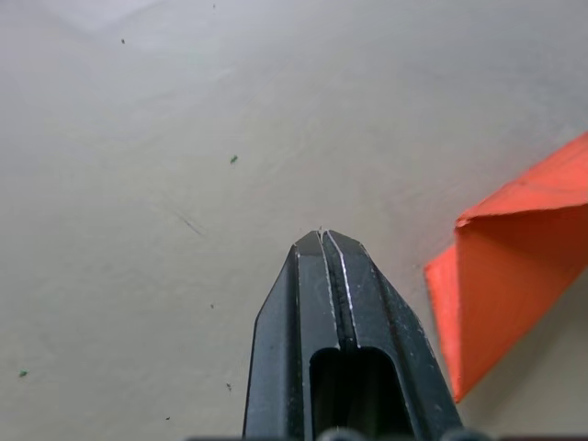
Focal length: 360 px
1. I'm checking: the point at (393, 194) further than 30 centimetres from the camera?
no
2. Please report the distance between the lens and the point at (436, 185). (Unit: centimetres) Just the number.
14.6
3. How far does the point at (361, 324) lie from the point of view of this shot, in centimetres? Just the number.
6.2
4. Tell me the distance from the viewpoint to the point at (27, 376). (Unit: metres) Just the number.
0.099
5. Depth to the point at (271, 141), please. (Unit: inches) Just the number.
5.9
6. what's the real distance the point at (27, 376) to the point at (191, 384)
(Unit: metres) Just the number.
0.045
